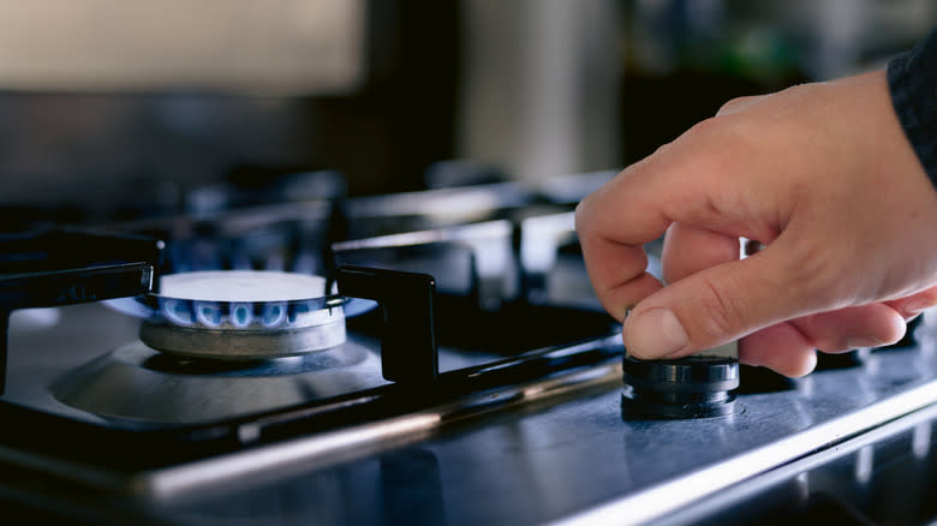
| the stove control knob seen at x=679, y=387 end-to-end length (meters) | 0.041 |
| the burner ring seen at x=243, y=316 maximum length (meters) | 0.072 |
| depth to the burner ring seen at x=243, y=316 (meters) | 0.539 |
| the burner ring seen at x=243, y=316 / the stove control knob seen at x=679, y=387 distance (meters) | 0.156 |
